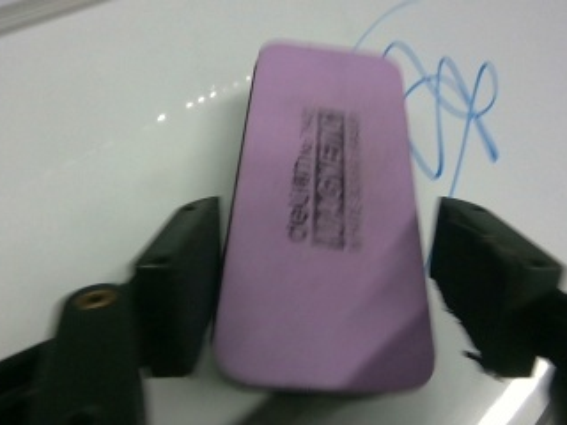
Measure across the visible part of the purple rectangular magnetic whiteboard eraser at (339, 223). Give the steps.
Actual size ≈ 4.4 cm
Edge pixels: (233, 210), (418, 233)
Size in pixels = √((418 - 233)² + (233 - 210)²) = 186 px
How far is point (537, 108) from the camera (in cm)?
17.7
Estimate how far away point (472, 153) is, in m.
0.159
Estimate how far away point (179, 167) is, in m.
0.140
